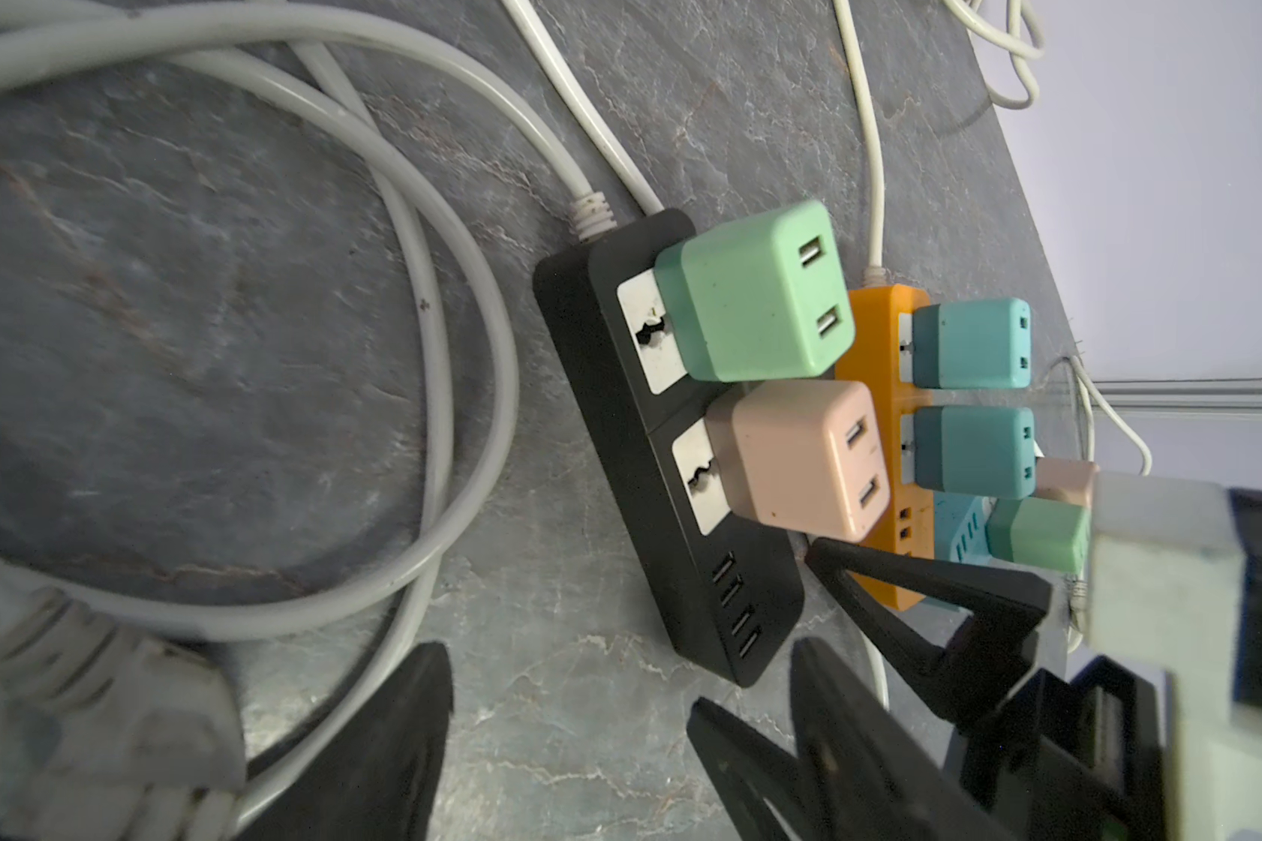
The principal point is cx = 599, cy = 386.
Could you estimate the x, y, z coordinates of the black power strip relative to the camera? I'd like them in millimetres, and the axes are x right, y down, z forward. Answer: (40, 64, 177)
